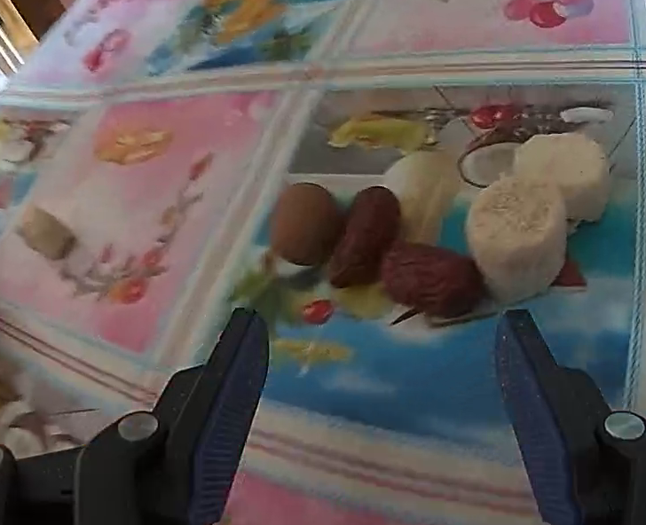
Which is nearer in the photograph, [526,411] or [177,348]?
[526,411]

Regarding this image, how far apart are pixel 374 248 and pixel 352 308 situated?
0.060 ft

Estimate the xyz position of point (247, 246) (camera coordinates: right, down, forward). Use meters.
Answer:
(-0.025, -0.005, 0.181)

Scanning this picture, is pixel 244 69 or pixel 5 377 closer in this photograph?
pixel 5 377

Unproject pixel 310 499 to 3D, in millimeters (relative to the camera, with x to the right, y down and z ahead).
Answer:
(-4, 59, 126)

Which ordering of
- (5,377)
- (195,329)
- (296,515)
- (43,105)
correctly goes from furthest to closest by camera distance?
(43,105), (5,377), (195,329), (296,515)

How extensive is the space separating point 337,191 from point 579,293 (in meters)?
0.085

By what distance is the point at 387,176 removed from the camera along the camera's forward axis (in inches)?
6.85

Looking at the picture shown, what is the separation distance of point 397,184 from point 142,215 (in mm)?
106

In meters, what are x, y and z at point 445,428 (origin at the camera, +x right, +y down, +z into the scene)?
(0.028, 0.040, 0.124)

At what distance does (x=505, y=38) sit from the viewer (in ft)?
0.622

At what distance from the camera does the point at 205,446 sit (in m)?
0.080

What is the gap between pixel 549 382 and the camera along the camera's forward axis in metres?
0.086

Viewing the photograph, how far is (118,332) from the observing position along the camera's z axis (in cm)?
18.1

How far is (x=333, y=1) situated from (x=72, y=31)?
235mm

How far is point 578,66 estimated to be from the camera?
168 mm

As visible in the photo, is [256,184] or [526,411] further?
[256,184]

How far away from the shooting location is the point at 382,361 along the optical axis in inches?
5.51

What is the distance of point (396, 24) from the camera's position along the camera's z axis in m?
0.222

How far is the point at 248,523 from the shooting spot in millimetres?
128

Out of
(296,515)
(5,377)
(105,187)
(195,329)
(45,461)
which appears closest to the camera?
(45,461)

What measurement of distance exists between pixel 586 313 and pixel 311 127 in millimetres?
122

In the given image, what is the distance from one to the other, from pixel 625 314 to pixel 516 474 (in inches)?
1.86
